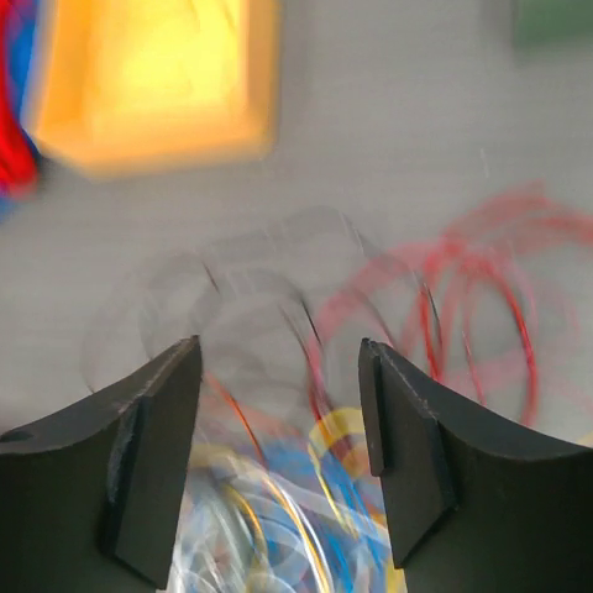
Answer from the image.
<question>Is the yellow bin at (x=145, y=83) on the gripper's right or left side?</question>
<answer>left</answer>
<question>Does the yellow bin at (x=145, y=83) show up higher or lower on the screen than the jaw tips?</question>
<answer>higher</answer>
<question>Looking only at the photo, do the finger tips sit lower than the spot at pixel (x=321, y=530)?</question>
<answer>no</answer>
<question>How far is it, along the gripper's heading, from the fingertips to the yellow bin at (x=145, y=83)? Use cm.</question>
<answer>31.0cm</answer>
